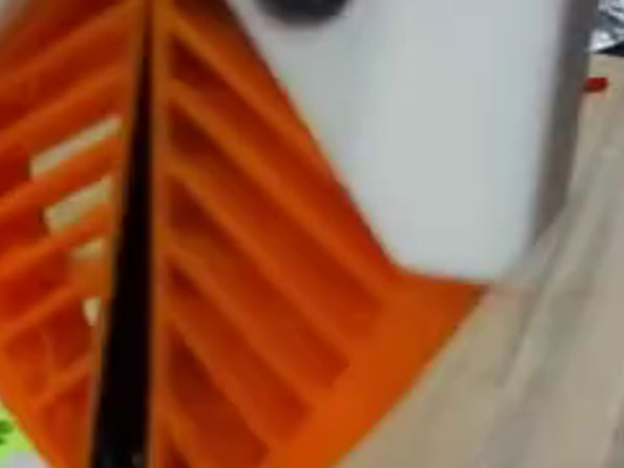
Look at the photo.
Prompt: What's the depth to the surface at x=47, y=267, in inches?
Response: Close to 5.7 in.

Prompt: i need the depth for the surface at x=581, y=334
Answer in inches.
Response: It's about 20.4 in away.

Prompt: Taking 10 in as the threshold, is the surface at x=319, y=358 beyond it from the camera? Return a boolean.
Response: False

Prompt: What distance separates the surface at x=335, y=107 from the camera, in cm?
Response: Around 10.9 cm.

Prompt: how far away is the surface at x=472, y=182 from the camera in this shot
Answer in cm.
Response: Approximately 10.4 cm.

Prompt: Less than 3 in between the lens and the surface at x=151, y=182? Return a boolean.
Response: False

